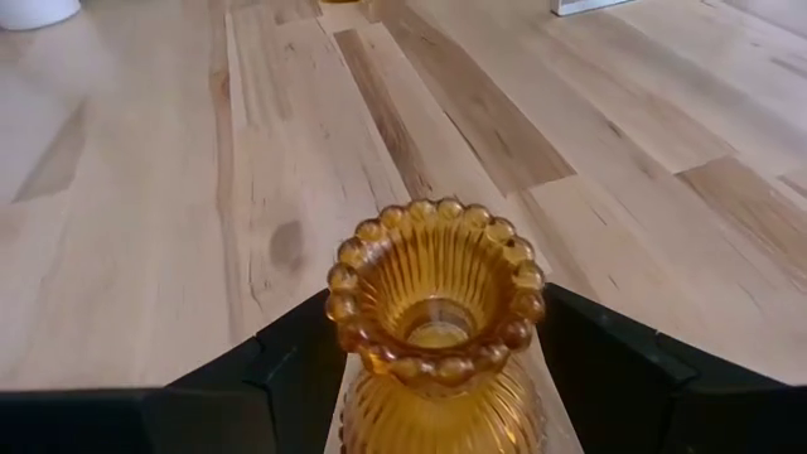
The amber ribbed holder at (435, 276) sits 2 cm from the gripper's fingertips.
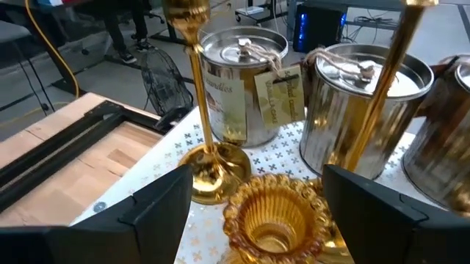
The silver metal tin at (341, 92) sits 8 cm from the gripper's fingertips.
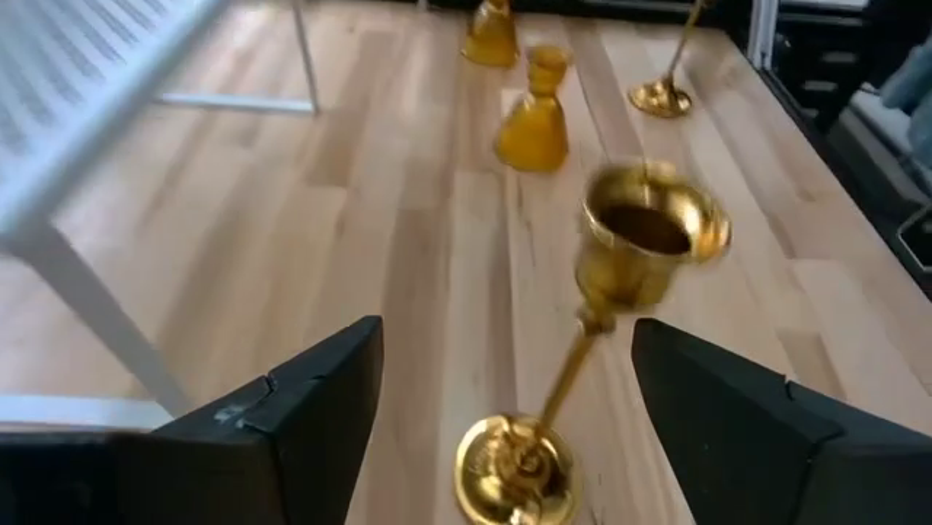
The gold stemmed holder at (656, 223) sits 4 cm from the gripper's fingertips.
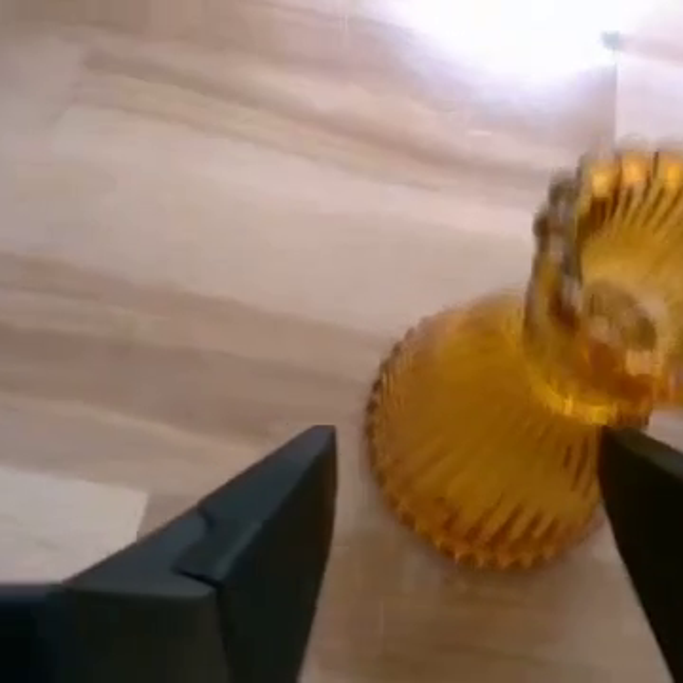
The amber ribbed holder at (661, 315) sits 4 cm from the gripper's fingertips.
